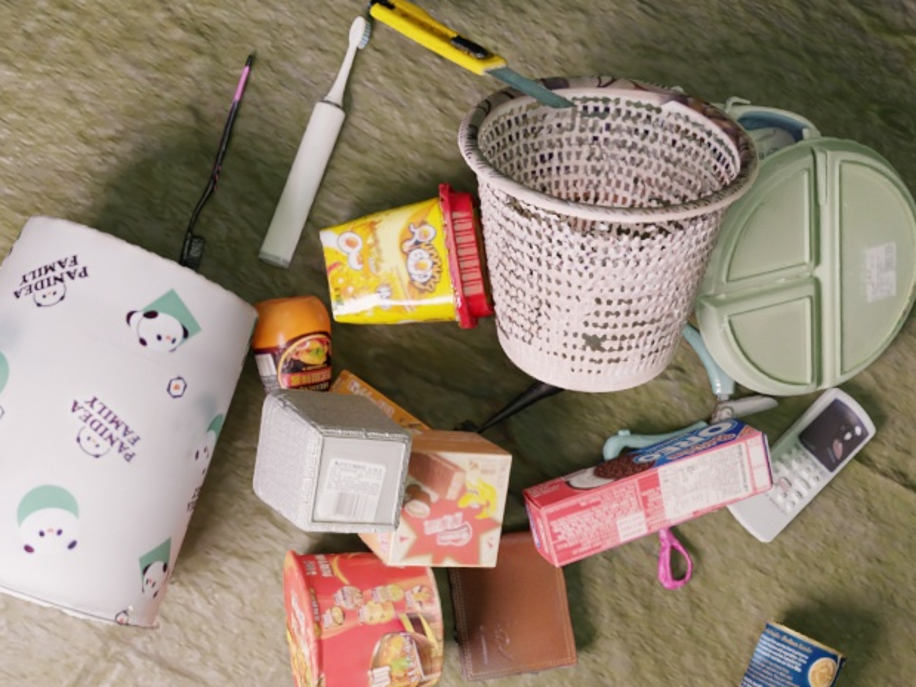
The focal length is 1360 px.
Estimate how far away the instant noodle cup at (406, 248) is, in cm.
111.1
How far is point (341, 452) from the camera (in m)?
0.978
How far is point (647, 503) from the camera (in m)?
1.113
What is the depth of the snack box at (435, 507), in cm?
108.5
